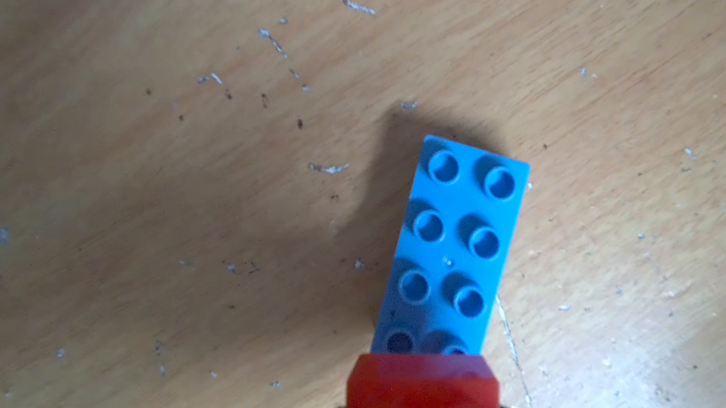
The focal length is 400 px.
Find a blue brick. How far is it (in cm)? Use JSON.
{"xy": [469, 186], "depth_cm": 11.4}
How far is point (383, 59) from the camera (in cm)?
13.2
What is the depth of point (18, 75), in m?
0.131
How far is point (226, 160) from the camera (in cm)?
13.2
